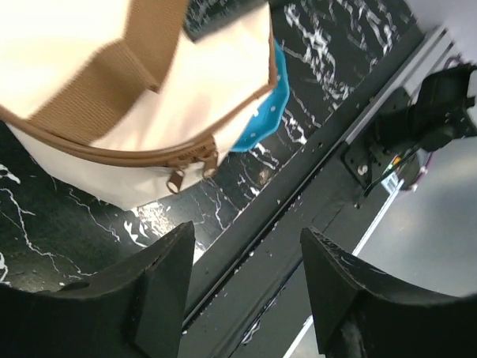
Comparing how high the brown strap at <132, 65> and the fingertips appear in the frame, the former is higher.
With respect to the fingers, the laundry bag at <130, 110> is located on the left.
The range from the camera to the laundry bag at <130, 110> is 5.5 inches.
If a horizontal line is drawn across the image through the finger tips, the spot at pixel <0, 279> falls below it.
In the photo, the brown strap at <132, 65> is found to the left of the gripper.
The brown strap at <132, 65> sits 5.0 inches from the camera.
